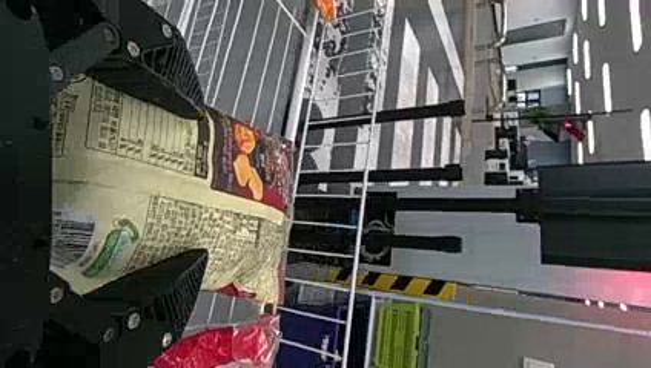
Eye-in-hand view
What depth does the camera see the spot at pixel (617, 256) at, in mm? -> Approx. 988 millimetres.
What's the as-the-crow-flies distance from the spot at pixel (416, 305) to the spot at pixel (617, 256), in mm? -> Approx. 843 millimetres.
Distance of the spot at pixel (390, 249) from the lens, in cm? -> Approx. 200.0 centimetres.
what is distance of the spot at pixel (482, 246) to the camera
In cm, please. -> Approx. 175.4 centimetres.
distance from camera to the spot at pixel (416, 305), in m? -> Approx. 1.601 metres.
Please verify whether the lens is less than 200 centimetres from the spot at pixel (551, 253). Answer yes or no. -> Yes.
